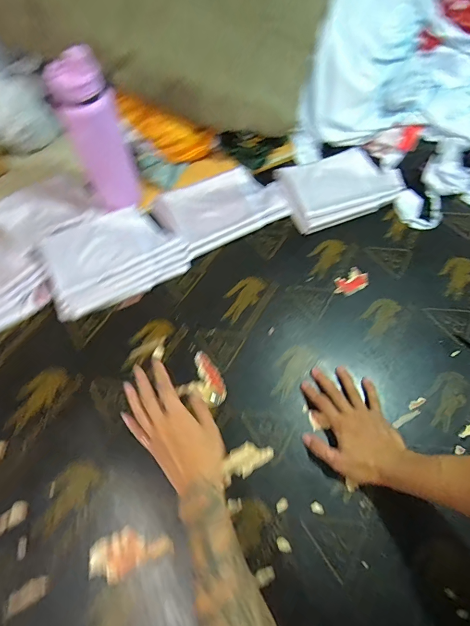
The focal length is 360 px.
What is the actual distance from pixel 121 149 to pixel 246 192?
282 millimetres

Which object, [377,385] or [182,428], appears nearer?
[182,428]

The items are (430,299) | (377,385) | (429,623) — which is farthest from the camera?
(430,299)

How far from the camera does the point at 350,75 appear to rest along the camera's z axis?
2.543 ft

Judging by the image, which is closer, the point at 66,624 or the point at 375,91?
the point at 66,624

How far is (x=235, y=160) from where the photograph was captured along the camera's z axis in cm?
85.2

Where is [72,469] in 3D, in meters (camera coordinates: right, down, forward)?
(-0.247, 0.237, 0.546)

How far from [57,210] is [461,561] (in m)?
0.918

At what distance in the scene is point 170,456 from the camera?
0.454 metres

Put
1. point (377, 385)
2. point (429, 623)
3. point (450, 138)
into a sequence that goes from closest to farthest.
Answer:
point (429, 623) → point (377, 385) → point (450, 138)

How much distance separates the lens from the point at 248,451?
55.9 cm

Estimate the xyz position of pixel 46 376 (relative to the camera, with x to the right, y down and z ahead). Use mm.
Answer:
(-327, 110, 624)

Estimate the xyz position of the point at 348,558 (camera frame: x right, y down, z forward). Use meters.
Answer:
(0.154, 0.335, 0.491)

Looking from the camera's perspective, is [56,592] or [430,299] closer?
[56,592]

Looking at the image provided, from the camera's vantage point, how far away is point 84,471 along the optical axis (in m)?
0.545

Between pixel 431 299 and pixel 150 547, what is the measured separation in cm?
64.0

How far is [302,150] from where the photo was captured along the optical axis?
884 millimetres

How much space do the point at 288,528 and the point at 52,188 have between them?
30.86 inches

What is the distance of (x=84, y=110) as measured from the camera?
0.579m

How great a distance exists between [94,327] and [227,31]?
0.643 metres

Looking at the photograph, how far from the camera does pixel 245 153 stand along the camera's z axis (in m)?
0.842

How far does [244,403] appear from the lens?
591mm

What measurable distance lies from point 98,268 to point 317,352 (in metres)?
0.438
